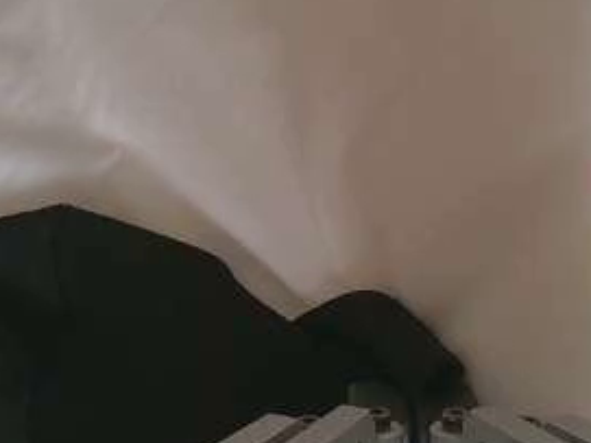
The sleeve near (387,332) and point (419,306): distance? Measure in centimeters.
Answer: That's roughly 1.0 centimeters.
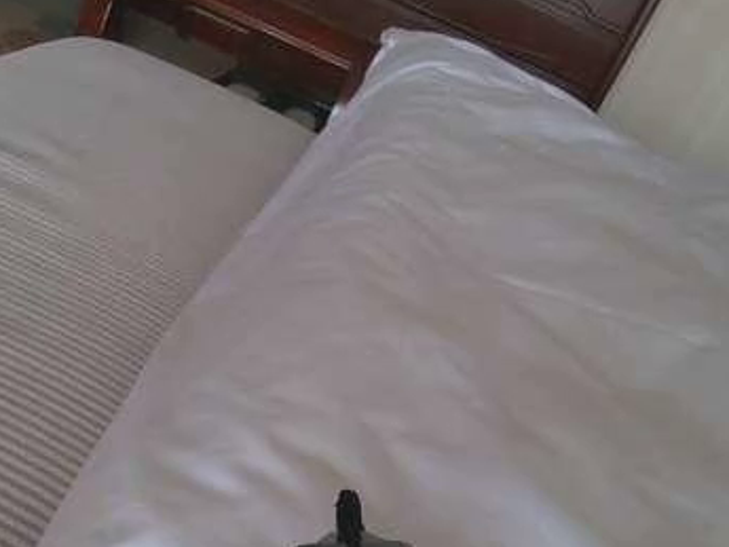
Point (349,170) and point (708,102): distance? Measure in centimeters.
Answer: That's roughly 282.1 centimeters.
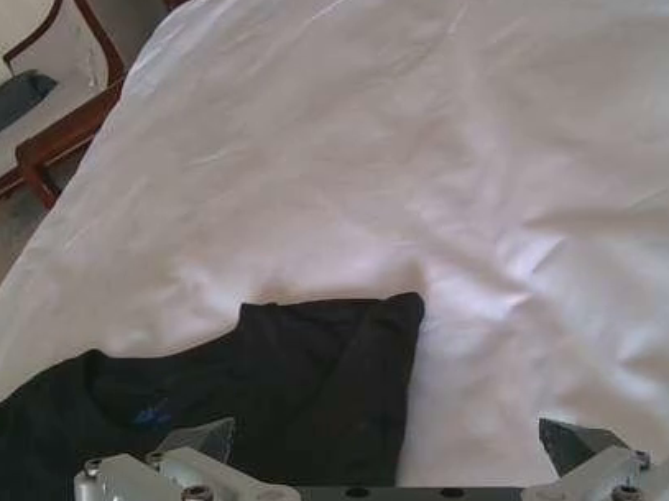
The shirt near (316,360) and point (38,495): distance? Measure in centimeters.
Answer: That's roughly 23.1 centimeters.
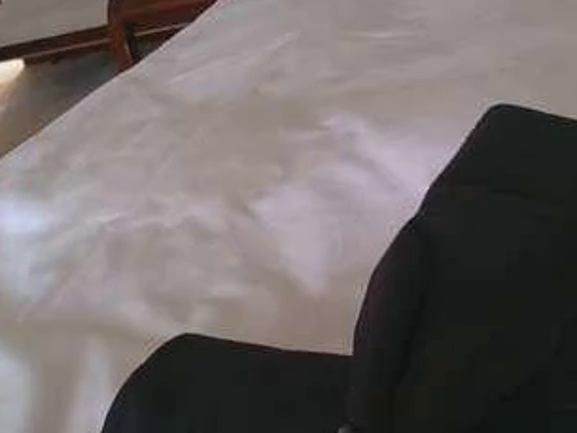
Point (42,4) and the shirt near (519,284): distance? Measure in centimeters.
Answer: That's roughly 374.5 centimeters.
